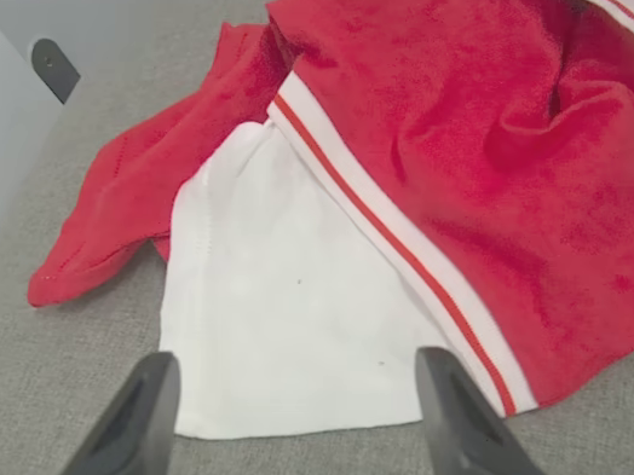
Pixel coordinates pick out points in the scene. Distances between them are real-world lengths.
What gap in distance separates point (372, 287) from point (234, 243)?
0.06 m

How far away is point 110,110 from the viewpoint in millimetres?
356

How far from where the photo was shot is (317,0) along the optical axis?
0.24 m

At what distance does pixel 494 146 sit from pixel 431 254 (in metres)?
0.05

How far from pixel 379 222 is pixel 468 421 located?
15.6 cm

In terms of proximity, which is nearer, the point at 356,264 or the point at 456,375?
the point at 456,375

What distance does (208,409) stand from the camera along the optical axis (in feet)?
0.71

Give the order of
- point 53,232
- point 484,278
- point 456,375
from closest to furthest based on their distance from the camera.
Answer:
1. point 456,375
2. point 484,278
3. point 53,232

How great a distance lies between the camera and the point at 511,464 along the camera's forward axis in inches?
2.95

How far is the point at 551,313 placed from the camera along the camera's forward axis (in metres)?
0.20

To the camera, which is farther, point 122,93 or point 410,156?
point 122,93

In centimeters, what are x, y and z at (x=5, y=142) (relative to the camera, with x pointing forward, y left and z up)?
(54.2, 28.5, 8.7)

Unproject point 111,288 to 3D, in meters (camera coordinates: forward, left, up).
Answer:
(0.271, 0.094, -0.023)

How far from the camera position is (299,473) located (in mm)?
201

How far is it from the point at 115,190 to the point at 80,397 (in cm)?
8.8

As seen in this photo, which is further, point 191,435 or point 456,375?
point 191,435

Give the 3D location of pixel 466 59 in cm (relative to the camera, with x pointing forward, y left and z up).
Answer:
(24.3, -5.9, 7.1)

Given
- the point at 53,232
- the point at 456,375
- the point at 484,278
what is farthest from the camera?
the point at 53,232

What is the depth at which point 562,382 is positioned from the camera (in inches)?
7.66

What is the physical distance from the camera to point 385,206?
0.24 m

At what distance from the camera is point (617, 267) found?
20.3cm

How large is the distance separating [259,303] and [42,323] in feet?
0.37

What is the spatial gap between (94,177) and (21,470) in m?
0.14
